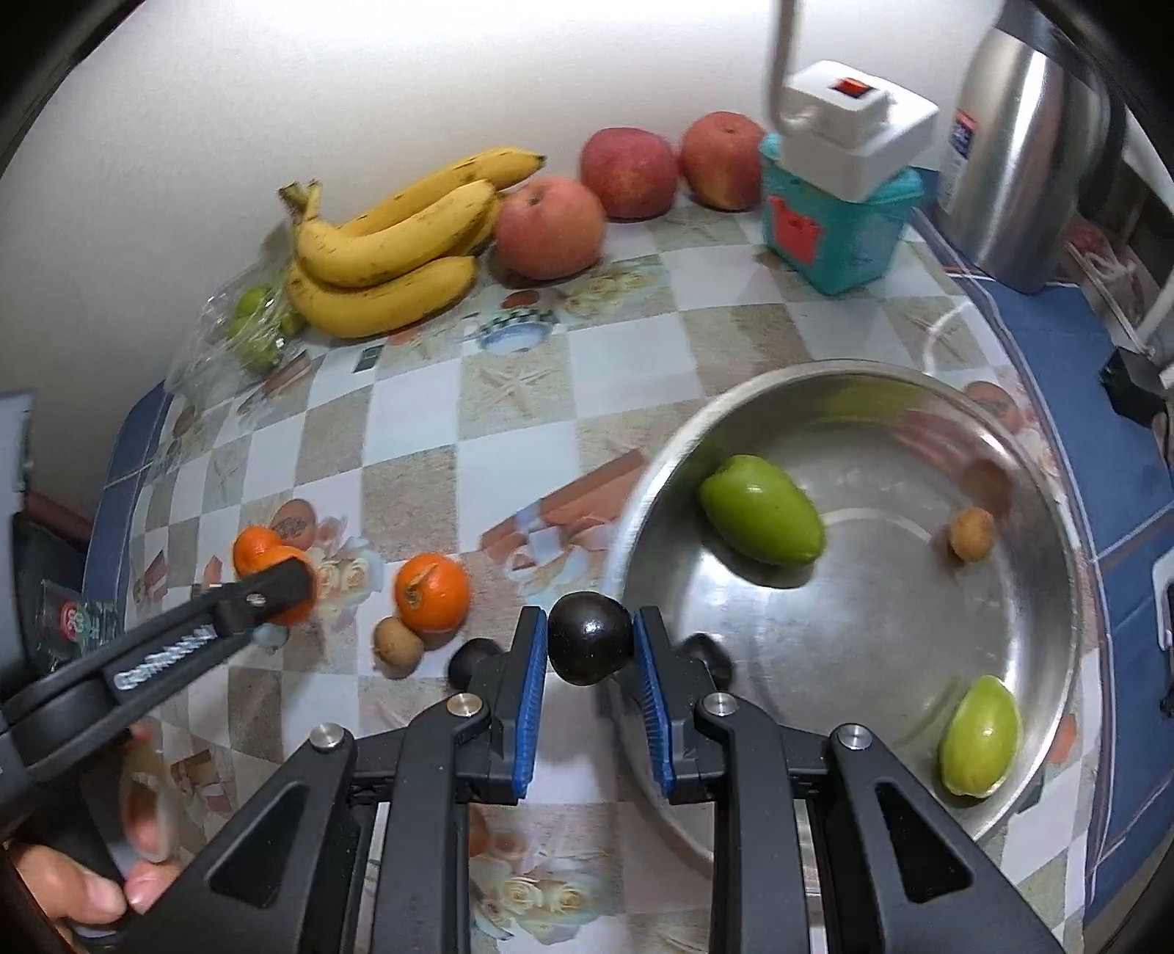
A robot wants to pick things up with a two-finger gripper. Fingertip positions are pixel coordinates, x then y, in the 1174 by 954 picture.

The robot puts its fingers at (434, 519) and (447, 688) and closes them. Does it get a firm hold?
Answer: Yes

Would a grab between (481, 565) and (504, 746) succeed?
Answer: No

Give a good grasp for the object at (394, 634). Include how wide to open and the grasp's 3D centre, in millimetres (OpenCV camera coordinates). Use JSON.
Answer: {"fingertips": [[399, 685], [461, 544]], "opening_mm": 78, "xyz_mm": [-75, 53, 202]}

